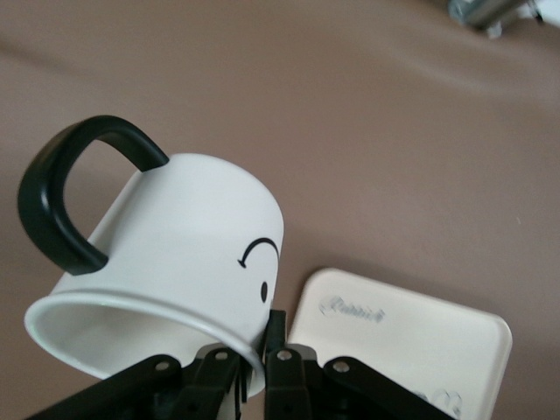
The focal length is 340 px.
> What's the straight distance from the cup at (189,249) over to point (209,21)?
Between the cup at (189,249) and point (209,21), the distance is 38.6 centimetres.
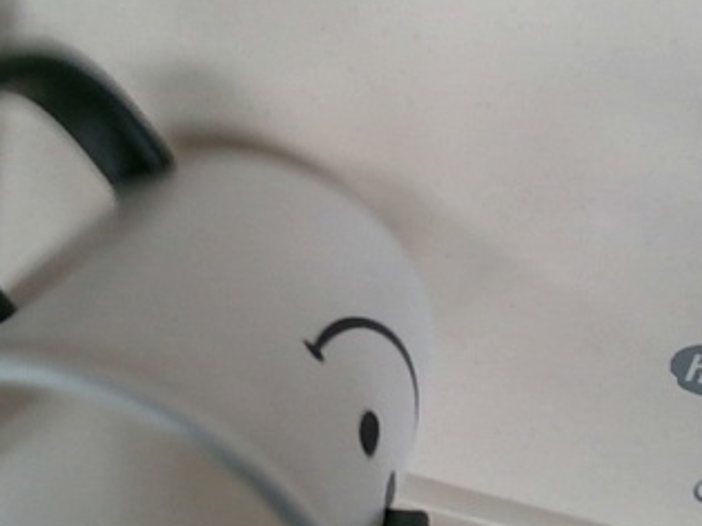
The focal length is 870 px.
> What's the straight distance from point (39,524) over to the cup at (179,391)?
Between point (39,524) and the cup at (179,391), the distance is 7.1 centimetres.
